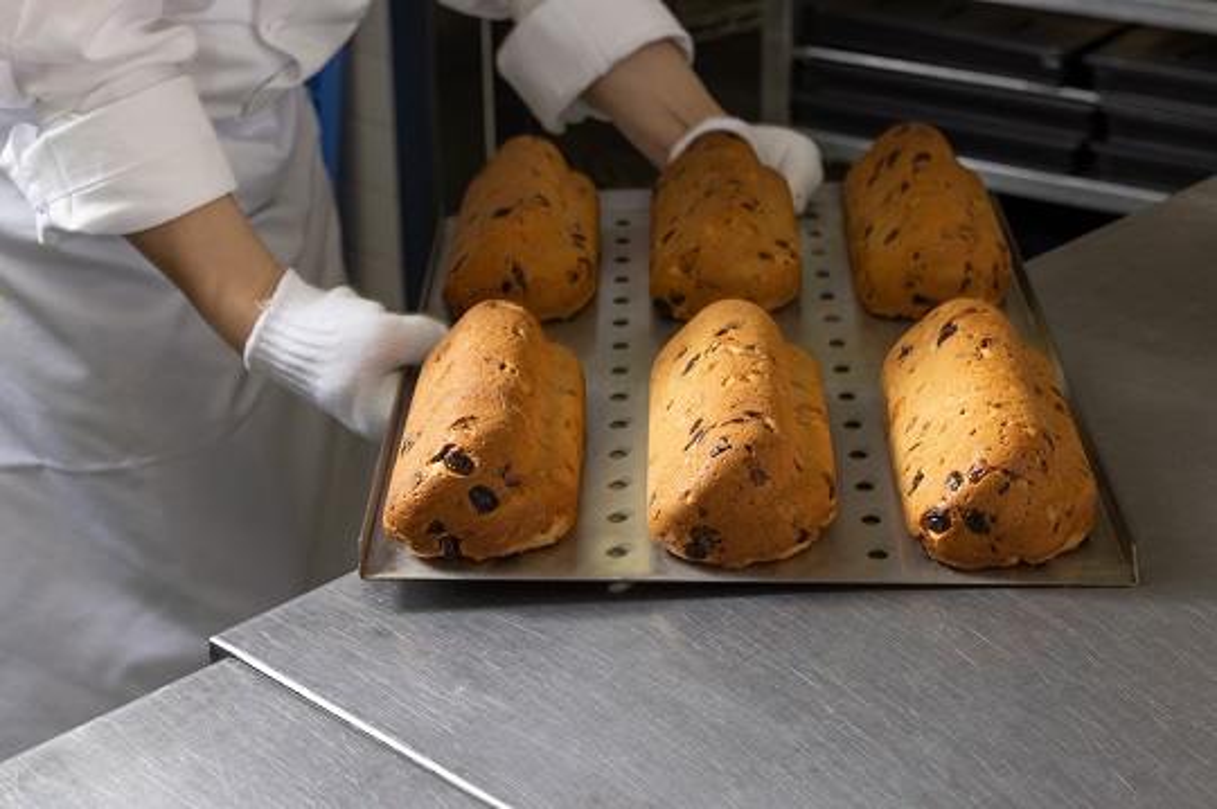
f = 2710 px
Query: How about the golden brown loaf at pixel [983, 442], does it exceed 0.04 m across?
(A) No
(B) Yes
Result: (B)
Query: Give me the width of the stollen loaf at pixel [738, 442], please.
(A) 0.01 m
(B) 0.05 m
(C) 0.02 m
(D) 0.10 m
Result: (D)
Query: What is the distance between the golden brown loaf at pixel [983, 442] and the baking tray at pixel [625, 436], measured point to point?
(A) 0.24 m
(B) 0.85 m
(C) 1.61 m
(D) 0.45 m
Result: (A)
